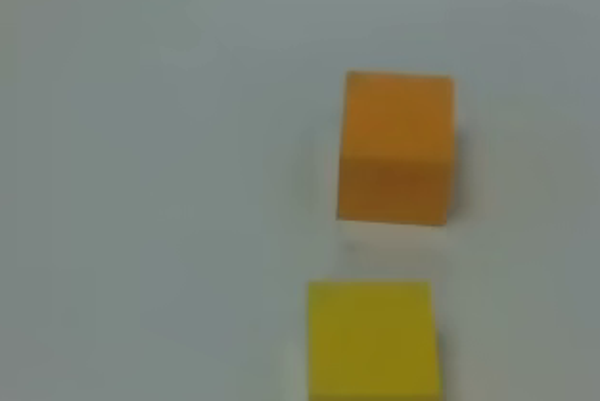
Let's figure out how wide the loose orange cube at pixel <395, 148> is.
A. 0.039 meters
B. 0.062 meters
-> A
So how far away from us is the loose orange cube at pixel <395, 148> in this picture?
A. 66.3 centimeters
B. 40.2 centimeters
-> B
